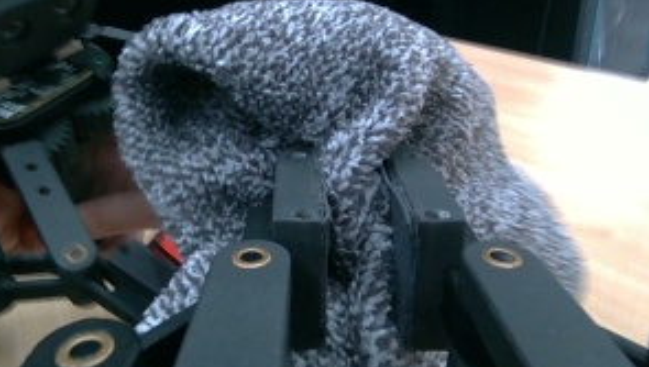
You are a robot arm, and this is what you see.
What depth does the camera see point (194,36) at?
A: 5.9 cm
B: 9.1 cm
C: 14.0 cm
D: 21.7 cm
Answer:
B
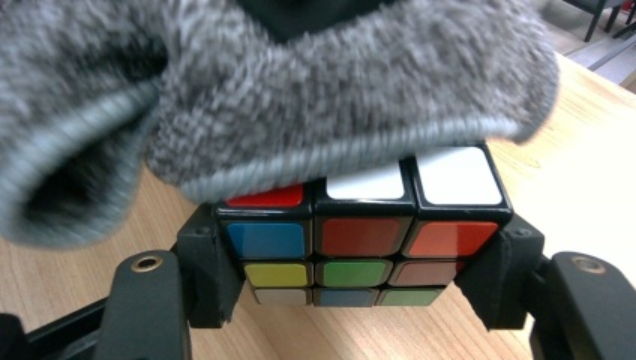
What depth does the camera see point (363,138) at?
A: 30.4 cm
B: 15.8 cm
C: 58.4 cm
D: 8.2 cm
Answer:
D
